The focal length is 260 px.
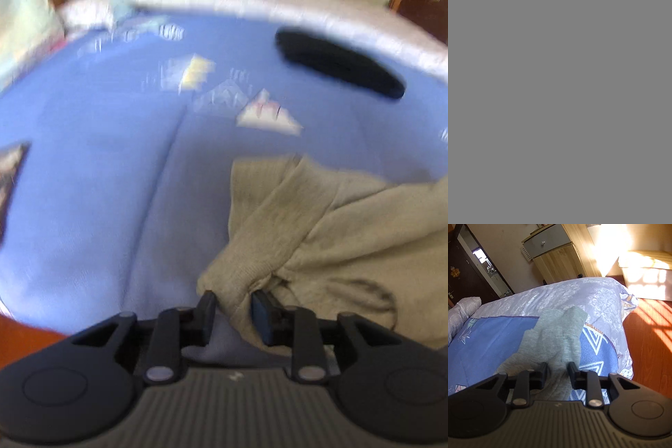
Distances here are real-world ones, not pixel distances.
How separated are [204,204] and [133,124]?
138 millimetres

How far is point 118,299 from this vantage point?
6.36 inches

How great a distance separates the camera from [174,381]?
55 mm

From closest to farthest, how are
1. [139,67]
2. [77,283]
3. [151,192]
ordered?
[77,283] → [151,192] → [139,67]

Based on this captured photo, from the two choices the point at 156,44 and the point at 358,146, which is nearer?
the point at 358,146

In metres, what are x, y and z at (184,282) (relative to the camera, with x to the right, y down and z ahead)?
(-0.027, 0.040, 0.173)

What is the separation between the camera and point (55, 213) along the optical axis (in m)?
0.191

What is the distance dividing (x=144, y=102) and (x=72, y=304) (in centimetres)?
24.6

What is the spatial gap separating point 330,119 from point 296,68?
16.5 cm

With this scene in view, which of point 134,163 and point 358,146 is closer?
point 134,163

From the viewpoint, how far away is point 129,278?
0.170m

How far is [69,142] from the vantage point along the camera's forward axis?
9.41 inches

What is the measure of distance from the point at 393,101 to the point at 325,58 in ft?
0.565

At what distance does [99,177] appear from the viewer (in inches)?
8.46

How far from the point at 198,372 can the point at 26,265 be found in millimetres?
188

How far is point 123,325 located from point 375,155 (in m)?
0.330

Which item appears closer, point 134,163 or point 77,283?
point 77,283

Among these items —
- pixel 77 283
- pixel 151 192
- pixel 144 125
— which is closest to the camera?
pixel 77 283

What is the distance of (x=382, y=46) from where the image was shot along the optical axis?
1.864 ft

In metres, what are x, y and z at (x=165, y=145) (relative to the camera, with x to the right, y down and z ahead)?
(-0.058, -0.079, 0.244)

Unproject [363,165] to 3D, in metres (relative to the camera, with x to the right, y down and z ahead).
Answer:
(0.163, -0.071, 0.265)

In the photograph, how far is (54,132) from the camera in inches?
9.78

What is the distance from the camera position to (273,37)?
49.0cm
